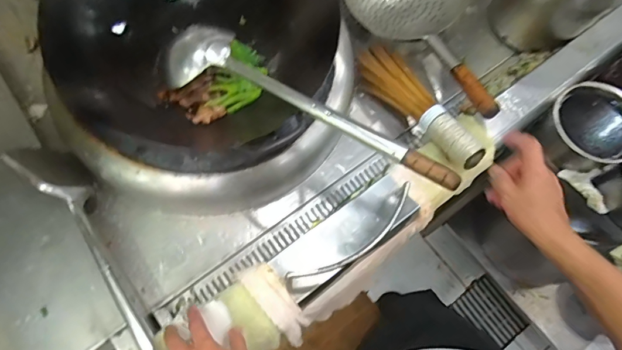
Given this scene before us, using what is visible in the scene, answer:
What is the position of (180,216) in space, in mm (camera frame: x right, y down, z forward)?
(-228, 72, 735)

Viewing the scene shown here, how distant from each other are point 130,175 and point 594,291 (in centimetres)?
64.4

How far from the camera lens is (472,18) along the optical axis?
0.897 m

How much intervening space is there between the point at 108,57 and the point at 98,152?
15.7cm

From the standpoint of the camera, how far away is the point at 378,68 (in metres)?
0.794

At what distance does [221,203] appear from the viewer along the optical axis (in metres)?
0.728

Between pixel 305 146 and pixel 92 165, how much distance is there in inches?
14.09

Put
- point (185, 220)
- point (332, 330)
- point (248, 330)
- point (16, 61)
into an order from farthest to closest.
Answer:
point (332, 330) > point (16, 61) > point (185, 220) > point (248, 330)

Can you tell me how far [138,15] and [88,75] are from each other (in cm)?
16.2

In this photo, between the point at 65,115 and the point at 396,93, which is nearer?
the point at 65,115

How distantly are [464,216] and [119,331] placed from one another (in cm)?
99.3

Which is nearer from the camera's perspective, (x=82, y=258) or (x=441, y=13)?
(x=82, y=258)

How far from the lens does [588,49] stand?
830 mm

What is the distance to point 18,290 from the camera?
63.2 centimetres

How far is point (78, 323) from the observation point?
0.626 metres

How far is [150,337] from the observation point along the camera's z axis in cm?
61.2

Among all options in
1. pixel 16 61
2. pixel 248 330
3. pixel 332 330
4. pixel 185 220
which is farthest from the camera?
pixel 332 330

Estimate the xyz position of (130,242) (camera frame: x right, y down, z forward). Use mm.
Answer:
(-305, 115, 715)

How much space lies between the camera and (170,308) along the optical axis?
26.85 inches

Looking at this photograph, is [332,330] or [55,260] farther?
[332,330]

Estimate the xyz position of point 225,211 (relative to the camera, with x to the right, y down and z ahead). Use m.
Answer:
(-0.151, 0.064, 0.741)

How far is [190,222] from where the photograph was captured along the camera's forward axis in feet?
2.403

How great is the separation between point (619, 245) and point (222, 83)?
74.2cm
